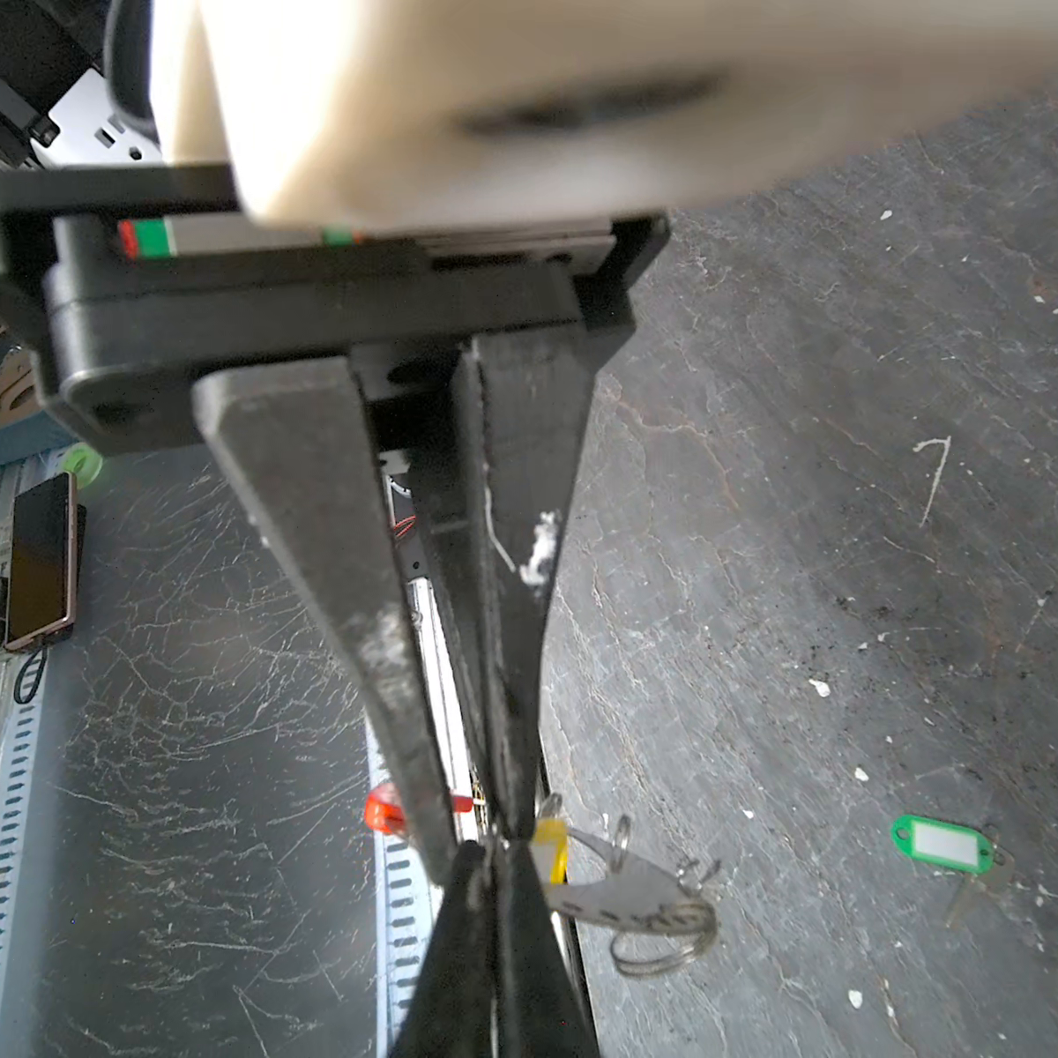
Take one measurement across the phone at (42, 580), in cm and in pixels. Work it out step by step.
Real size ≈ 16.7 cm
Edges: (39, 645), (48, 479)
Size in pixels = √((48 - 39)² + (645 - 479)²) = 166 px
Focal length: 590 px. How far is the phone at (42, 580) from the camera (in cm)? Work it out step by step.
Depth = focal length · real size / size in pixels = 590 · 16.7 / 166 = 59.4 cm
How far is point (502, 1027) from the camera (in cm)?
6.0
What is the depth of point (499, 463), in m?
0.09
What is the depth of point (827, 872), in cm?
35.6
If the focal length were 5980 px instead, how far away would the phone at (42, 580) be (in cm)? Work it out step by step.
Depth = focal length · real size / size in pixels = 5980 · 16.7 / 166 = 601.6 cm
